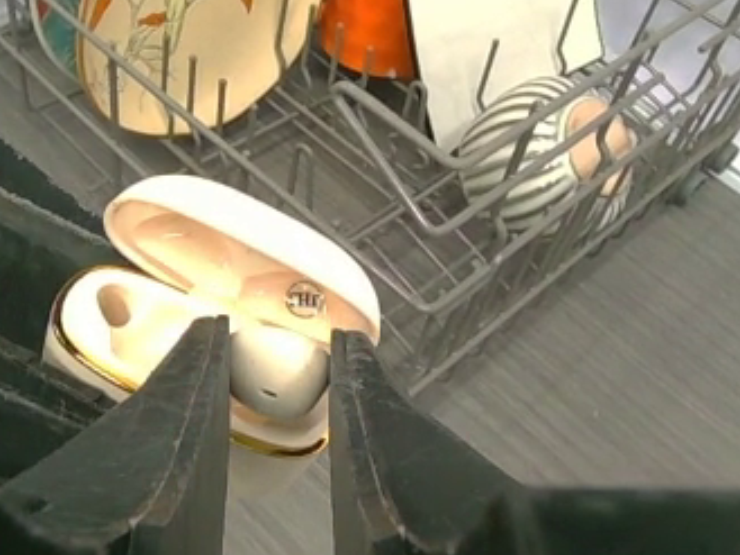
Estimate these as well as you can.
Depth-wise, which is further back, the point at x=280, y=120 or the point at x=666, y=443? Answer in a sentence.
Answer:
In terms of distance to the camera, between the point at x=280, y=120 and the point at x=666, y=443 the larger belongs to the point at x=280, y=120.
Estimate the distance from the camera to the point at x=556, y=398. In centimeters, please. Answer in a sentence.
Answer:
The point at x=556, y=398 lies at roughly 56.7 cm from the camera.
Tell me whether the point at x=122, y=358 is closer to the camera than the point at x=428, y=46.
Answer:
yes
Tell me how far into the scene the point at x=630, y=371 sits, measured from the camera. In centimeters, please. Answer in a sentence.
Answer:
The z-distance from the camera to the point at x=630, y=371 is 59.2 cm.
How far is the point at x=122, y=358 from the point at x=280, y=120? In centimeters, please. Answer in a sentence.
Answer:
The vector from the point at x=122, y=358 to the point at x=280, y=120 has a length of 52.2 cm.
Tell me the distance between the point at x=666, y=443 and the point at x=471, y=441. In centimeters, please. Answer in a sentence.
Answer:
The straight-line distance between the point at x=666, y=443 and the point at x=471, y=441 is 12.7 cm.
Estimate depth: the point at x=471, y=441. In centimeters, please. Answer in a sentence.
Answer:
The point at x=471, y=441 lies at roughly 53.4 cm from the camera.
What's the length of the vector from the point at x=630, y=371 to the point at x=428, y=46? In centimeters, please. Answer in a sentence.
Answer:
The point at x=630, y=371 and the point at x=428, y=46 sit about 24.9 cm from each other.
